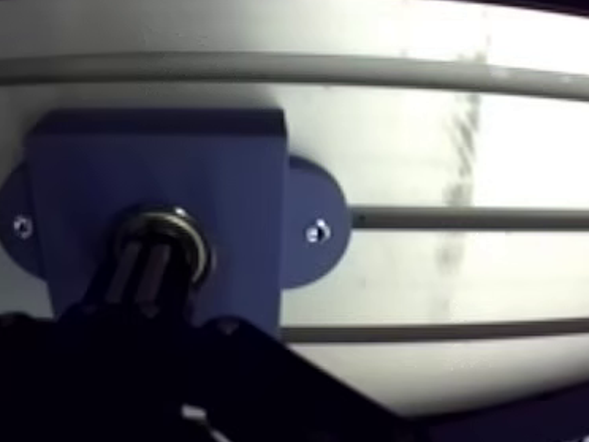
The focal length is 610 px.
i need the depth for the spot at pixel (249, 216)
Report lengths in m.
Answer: The depth is 0.176 m.
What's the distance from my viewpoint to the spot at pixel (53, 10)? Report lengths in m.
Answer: Approximately 0.164 m.
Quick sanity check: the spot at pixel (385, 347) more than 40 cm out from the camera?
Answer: no
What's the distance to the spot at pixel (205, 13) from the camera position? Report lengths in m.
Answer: Approximately 0.169 m.
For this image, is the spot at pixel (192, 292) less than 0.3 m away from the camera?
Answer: yes
